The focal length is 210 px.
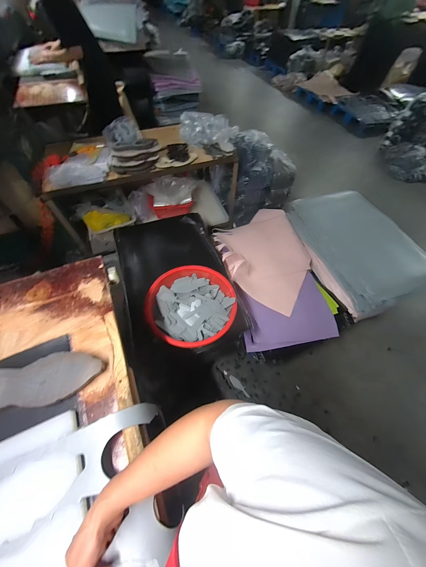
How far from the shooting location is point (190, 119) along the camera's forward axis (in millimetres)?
1342

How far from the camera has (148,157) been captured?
1238 mm

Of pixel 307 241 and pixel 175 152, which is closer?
pixel 175 152

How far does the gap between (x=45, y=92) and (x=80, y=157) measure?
385 mm

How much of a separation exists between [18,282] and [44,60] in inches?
66.24

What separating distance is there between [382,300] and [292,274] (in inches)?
20.40

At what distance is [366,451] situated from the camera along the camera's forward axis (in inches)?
44.40

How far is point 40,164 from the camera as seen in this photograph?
1190 mm

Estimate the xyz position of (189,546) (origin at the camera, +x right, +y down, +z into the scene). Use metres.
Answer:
(-0.025, 0.277, 0.224)

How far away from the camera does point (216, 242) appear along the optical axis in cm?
147.4

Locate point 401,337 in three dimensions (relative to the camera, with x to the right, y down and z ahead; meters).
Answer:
(1.242, 0.353, 1.403)

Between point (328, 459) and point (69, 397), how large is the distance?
51.6 cm

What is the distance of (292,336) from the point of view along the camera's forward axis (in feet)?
3.958

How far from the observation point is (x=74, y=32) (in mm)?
1288

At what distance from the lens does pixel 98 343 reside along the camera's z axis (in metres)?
0.553

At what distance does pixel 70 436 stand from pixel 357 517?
0.493m

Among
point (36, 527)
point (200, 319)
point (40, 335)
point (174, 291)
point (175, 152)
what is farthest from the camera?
point (175, 152)

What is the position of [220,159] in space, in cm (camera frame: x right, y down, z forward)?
(5.0, -78.7, 135.2)

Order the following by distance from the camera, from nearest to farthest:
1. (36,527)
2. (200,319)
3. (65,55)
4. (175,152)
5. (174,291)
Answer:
(36,527), (200,319), (174,291), (175,152), (65,55)

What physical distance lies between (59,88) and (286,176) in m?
1.538

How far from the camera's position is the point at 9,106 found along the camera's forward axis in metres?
1.093

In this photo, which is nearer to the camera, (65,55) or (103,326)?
(103,326)
